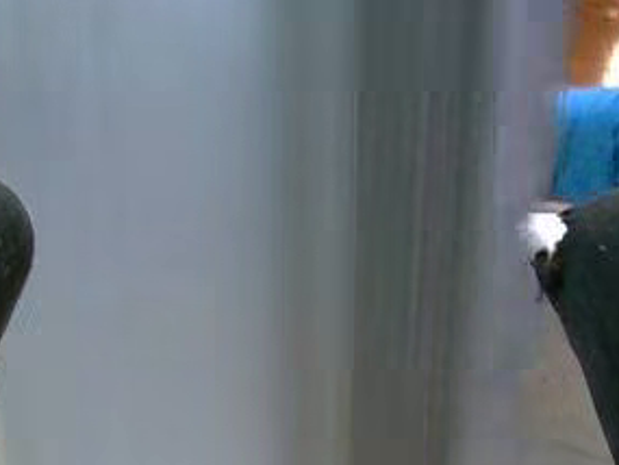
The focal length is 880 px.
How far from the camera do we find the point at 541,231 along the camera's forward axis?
108 mm

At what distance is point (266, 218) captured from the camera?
16.8 cm

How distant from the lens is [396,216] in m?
0.158

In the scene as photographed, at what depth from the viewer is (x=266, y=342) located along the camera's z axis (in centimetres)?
18.3

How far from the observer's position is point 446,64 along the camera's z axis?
0.476ft

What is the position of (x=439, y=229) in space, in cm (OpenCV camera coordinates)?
(2.2, -0.1, 15.7)

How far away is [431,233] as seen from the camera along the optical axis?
0.518 ft

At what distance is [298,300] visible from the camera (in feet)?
0.571

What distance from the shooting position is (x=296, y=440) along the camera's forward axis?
0.638 ft

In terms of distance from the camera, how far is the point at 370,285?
0.546ft
